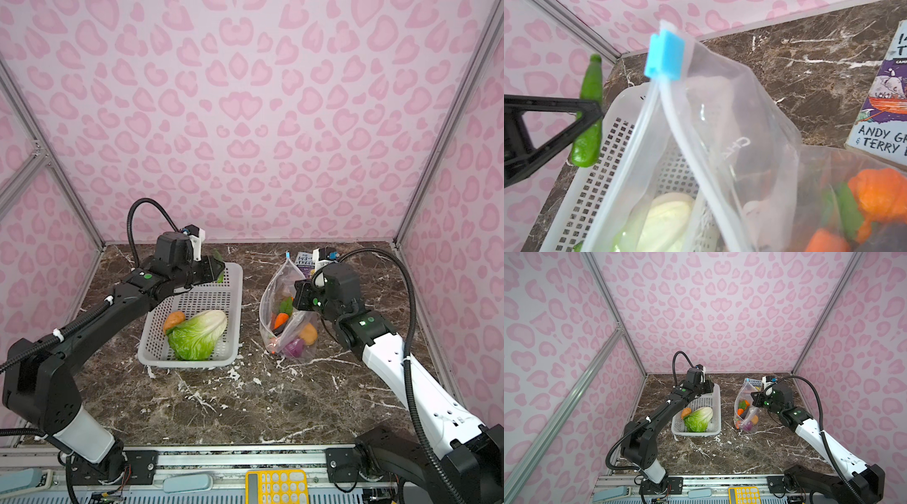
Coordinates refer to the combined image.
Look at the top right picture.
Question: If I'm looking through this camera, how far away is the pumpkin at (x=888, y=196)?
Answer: 207 millimeters

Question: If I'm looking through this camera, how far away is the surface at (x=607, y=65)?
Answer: 865 millimeters

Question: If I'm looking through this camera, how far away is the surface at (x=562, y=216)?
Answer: 449 millimeters

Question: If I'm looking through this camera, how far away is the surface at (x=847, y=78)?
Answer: 368 millimeters

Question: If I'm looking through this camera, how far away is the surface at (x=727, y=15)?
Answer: 594 millimeters

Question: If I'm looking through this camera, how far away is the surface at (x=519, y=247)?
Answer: 740 millimeters

